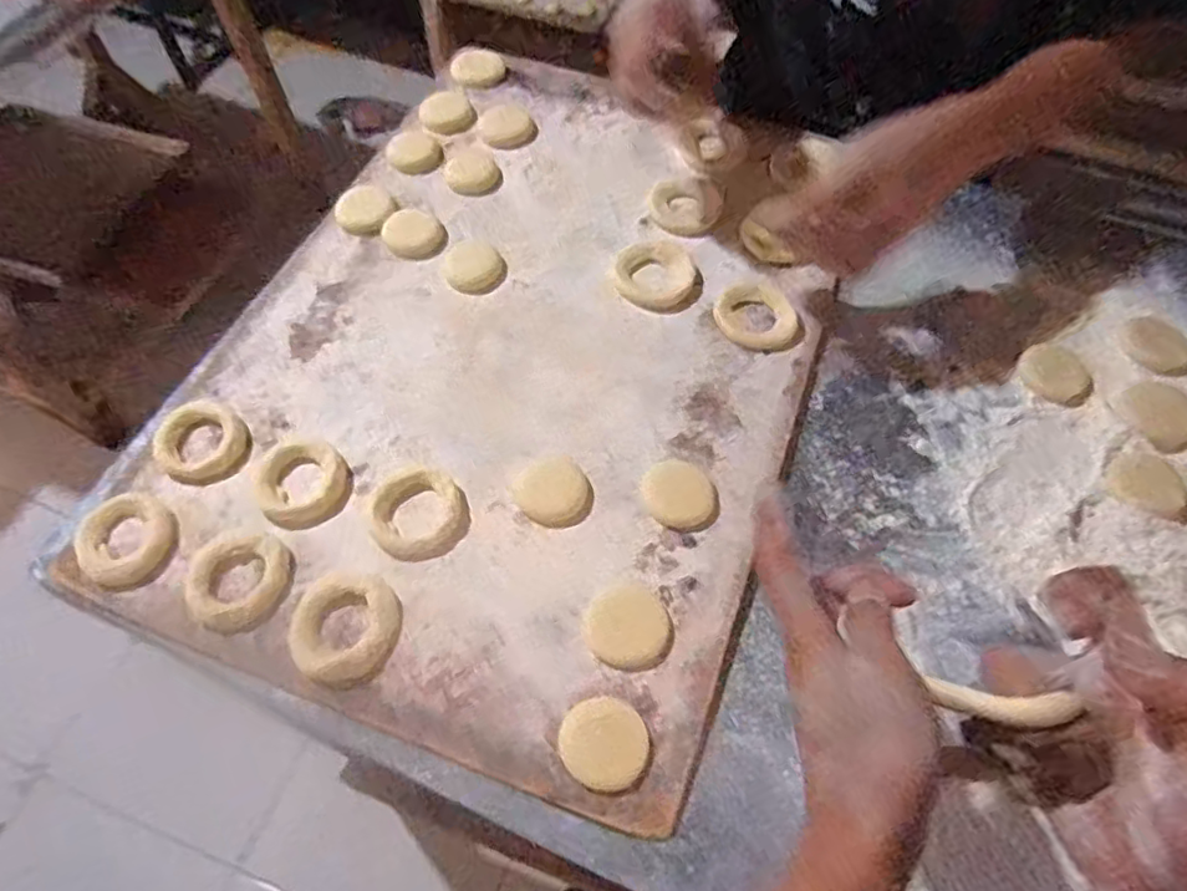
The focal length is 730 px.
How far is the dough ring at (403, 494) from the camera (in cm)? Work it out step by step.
Endpoints: (367, 514), (469, 514)
Physical size ≈ 6.8 cm
Size in pixels = 469 - 367 = 102 px
Distance from the camera = focal length · physical size / size in pixels = 730 · 6.8 / 102 = 48.7 cm
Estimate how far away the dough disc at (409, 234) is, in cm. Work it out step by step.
Endpoints: (379, 234), (447, 234)
Physical size ≈ 5.7 cm
Size in pixels = 447 - 379 = 68 px
Distance from the camera = focal length · physical size / size in pixels = 730 · 5.7 / 68 = 61.2 cm
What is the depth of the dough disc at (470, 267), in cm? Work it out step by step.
Endpoints: (441, 267), (507, 267)
Physical size ≈ 5.4 cm
Size in pixels = 507 - 441 = 66 px
Distance from the camera = focal length · physical size / size in pixels = 730 · 5.4 / 66 = 59.7 cm
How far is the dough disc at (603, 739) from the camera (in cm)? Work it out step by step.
Endpoints: (605, 695), (605, 794)
Physical size ≈ 5.6 cm
Size in pixels = 794 - 695 = 99 px
Distance from the camera = focal length · physical size / size in pixels = 730 · 5.6 / 99 = 41.3 cm
